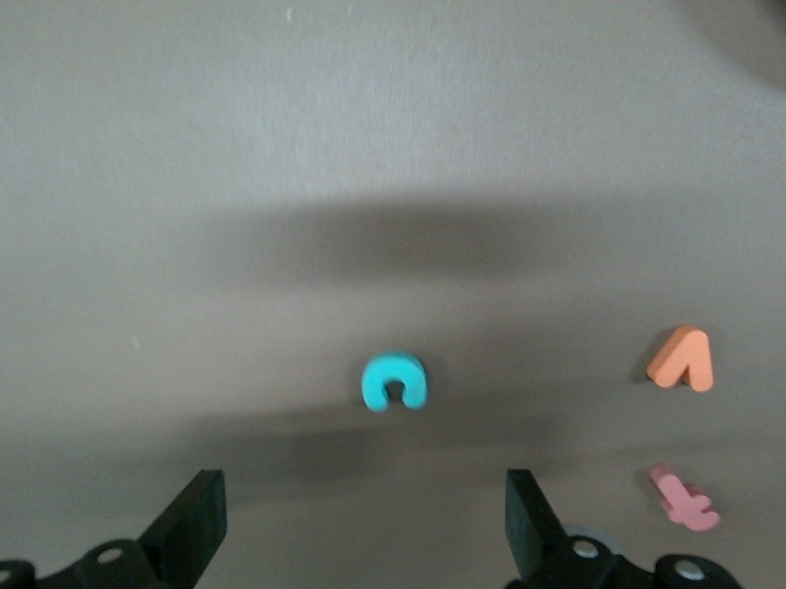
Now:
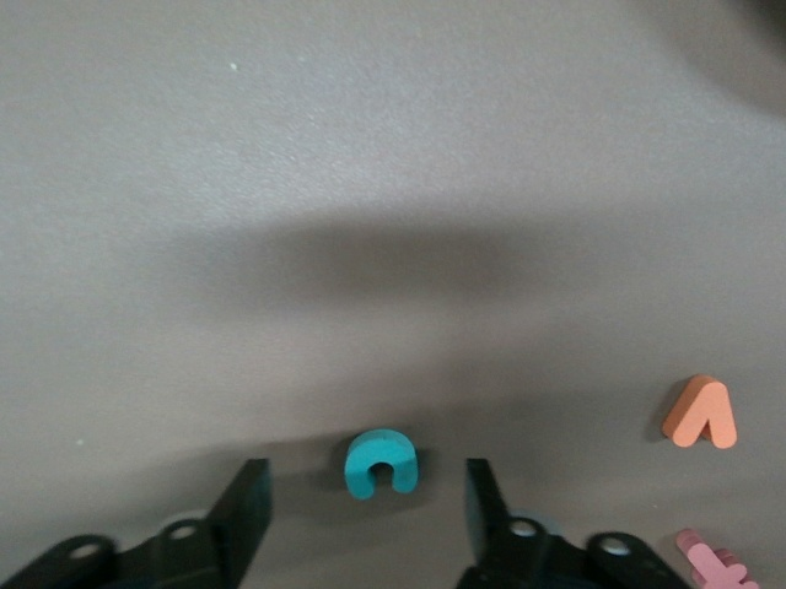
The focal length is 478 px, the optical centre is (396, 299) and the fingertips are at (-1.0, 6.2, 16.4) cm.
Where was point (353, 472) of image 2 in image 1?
[369, 387]
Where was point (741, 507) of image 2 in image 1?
[711, 446]
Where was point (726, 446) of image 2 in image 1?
[702, 389]
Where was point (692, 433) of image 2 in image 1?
[672, 376]
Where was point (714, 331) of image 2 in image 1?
[701, 286]
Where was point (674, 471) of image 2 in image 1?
[655, 411]
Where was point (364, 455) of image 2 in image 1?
[379, 372]
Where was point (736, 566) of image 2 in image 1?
[701, 497]
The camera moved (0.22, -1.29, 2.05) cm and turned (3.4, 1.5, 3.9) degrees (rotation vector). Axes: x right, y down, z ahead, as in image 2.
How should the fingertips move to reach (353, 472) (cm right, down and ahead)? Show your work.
Match in image 1: (369, 387)
Lens distortion: small
Corrected for the turn = (369, 387) rotated by (-3.4, -1.5, -3.9) degrees = (363, 419)
Parallax in y = 419 - 472 = -53 px
Pixels from centre = 419 - 299 = 120 px
Depth = (focal length · move down - pixels from centre · move ahead) / parallax = (478 · (-1.29) - 120 · 2.05) / (-53) = (-616.62 - 246) / (-53) = -862.62 / (-53) = 16.3 cm
Right of the camera = (x - centre x) · depth / focal length = (353 - 396) · 16.3 / 478 = -1.5 cm
Down from the camera = (y - centre y) · depth / focal length = (472 - 299) · 16.3 / 478 = 5.9 cm
Offset = (right, down, depth) - fingertips = (-1.5, 5.9, 16.3) - (-1.0, 6.2, 16.4) = (-0.5, -0.3, -0.1) cm
Would closing now pinch that exact spot? yes
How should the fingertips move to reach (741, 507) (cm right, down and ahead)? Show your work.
Match in image 1: (711, 446)
Lens distortion: small
Corrected for the turn = (711, 446) rotated by (-3.4, -1.5, -3.9) degrees = (709, 453)
Parallax in y = 453 - 507 = -54 px
Pixels from centre = 453 - 299 = 154 px
Depth = (focal length · move down - pixels from centre · move ahead) / parallax = (478 · (-1.29) - 154 · 2.05) / (-54) = (-616.62 - 315.7) / (-54) = -932.32 / (-54) = 17.3 cm
Right of the camera = (x - centre x) · depth / focal length = (741 - 396) · 17.3 / 478 = 12.5 cm
Down from the camera = (y - centre y) · depth / focal length = (507 - 299) · 17.3 / 478 = 7.5 cm
Offset = (right, down, depth) - fingertips = (12.5, 7.5, 17.3) - (-1.0, 6.2, 16.4) = (13.5, 1.3, 0.9) cm
Would closing now pinch that exact spot? no
